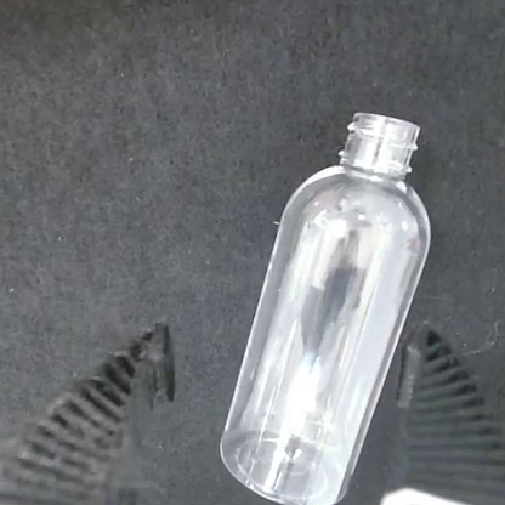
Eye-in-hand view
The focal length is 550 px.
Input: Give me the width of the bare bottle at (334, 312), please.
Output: 4.0 centimeters
